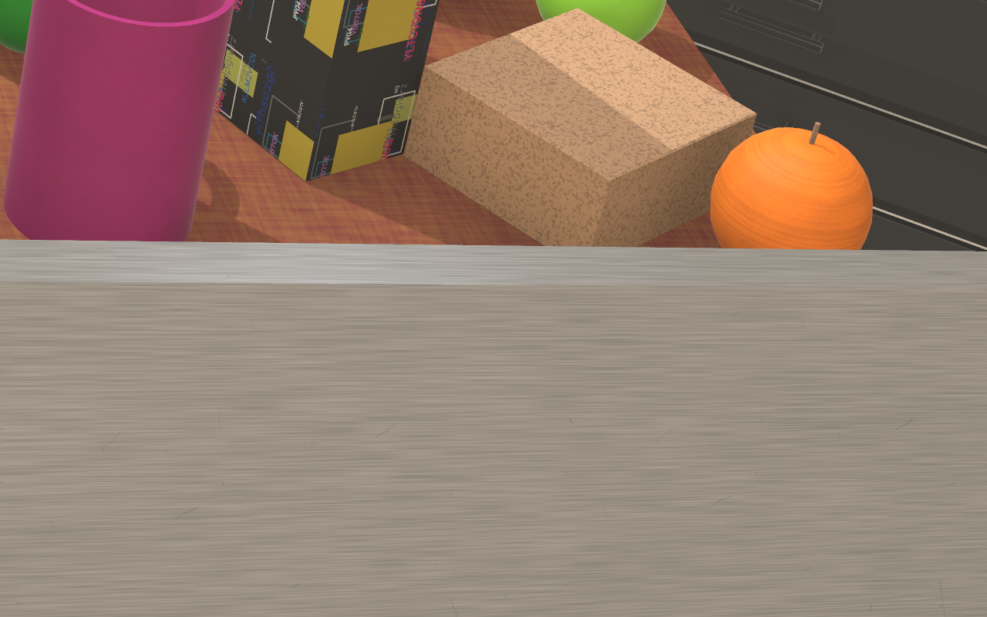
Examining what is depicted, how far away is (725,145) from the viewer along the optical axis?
1339 mm

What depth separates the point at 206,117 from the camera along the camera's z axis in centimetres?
120.9

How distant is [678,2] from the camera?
116.86 inches

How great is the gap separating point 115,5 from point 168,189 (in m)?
0.086

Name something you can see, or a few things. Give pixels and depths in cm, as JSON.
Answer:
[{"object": "box", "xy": [575, 133], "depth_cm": 129.4}]

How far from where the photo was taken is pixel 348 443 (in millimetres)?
860

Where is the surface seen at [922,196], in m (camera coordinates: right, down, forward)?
(0.432, -0.113, 2.981)

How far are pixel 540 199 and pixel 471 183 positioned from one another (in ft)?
0.129

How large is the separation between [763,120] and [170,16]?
1.810 meters

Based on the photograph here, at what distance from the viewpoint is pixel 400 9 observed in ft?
4.217

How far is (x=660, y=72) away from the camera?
4.457 feet

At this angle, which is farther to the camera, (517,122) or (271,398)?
(517,122)

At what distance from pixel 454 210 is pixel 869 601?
39.8 cm

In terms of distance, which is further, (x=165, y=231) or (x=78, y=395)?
(x=165, y=231)

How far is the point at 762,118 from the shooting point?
299.8 centimetres

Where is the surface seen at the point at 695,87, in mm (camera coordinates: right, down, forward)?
(93, -101, 1354)

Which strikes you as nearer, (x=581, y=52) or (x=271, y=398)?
(x=271, y=398)

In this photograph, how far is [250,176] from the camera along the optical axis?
51.19 inches
